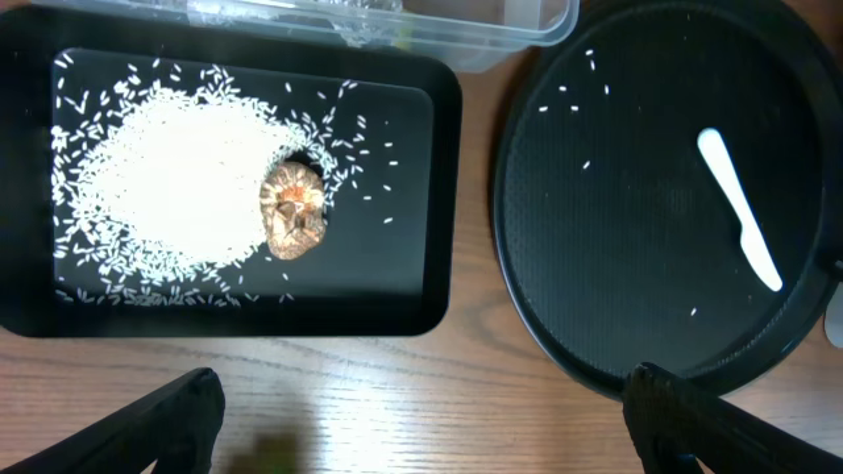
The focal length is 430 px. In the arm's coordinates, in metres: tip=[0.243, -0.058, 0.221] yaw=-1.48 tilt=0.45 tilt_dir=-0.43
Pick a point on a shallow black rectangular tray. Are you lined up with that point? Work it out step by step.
Shallow black rectangular tray: at (370, 282)
Where the gripper would land: (352, 261)
Offset right in the image ~ 0.013 m
Offset up in the image ~ -0.017 m
Image right, in the arm's axes = (cos(yaw), sin(yaw)) = (cos(-1.48), sin(-1.48)) = (0.091, -0.996)
Image up, in the arm's axes = (-sin(yaw), cos(yaw)) = (0.996, 0.091)
Move = offset right * image right + offset up * image up = 0.013 * (0.091, -0.996) + (-0.017) * (0.996, 0.091) = (-0.016, -0.014) m
New position = tip + move = (0.243, -0.058) + (-0.016, -0.014) = (0.227, -0.072) m
Length of the move = sqrt((-0.016)**2 + (-0.014)**2) = 0.021 m
Lined up (within 0.02 m)? 0.021 >= 0.02, so no
